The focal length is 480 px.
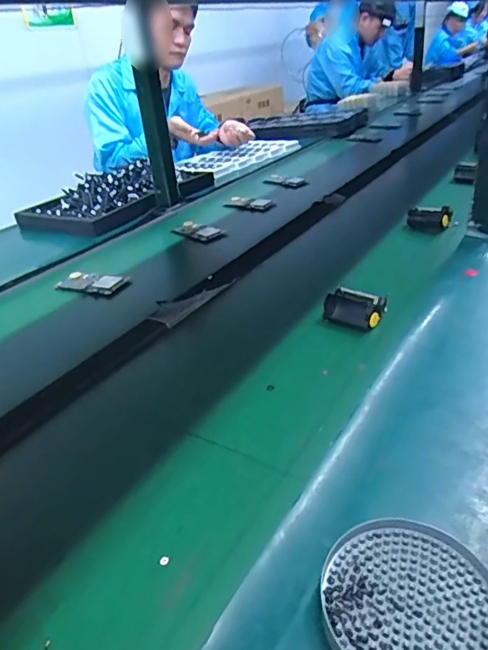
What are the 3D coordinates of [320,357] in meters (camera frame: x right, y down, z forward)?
(0.094, 0.040, 0.587)

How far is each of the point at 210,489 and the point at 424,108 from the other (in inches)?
82.88

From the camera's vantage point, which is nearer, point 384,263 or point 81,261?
point 384,263

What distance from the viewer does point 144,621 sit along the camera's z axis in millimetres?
338

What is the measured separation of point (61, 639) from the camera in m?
0.33

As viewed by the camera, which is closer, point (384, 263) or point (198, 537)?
point (198, 537)

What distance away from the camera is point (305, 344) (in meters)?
0.62

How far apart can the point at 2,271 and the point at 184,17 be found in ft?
3.03

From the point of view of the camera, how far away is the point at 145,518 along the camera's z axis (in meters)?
0.41

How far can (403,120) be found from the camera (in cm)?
185.0

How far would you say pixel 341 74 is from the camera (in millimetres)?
2592

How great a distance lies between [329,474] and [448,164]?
1.30 meters

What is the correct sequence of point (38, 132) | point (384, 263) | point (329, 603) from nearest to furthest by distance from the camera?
1. point (329, 603)
2. point (384, 263)
3. point (38, 132)

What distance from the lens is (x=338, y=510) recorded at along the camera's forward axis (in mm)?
388

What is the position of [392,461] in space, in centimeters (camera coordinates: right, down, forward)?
(13.2, 12.1, 42.5)

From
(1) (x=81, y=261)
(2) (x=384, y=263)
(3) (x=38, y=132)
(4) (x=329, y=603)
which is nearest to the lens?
(4) (x=329, y=603)

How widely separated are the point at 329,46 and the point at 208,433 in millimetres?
2617

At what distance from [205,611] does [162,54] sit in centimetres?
158.2

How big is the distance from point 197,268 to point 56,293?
41.1cm

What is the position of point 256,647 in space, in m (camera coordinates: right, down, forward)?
(0.008, 0.206, 0.306)

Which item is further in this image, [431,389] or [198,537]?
[431,389]

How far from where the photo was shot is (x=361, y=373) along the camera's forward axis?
0.55 metres

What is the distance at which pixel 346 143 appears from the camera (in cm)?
161.2
